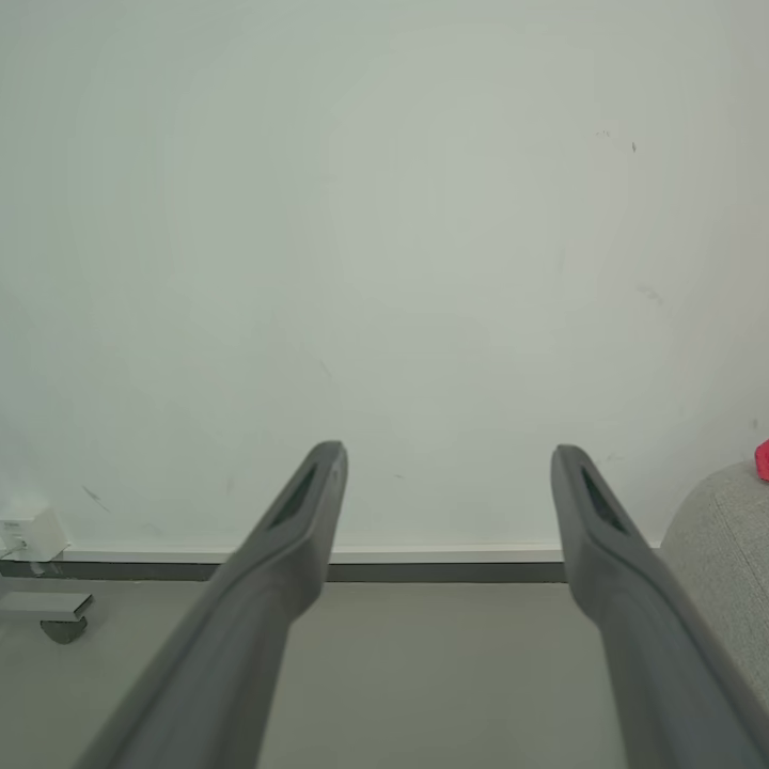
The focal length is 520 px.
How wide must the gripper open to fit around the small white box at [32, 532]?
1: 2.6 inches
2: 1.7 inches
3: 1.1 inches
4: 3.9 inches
4
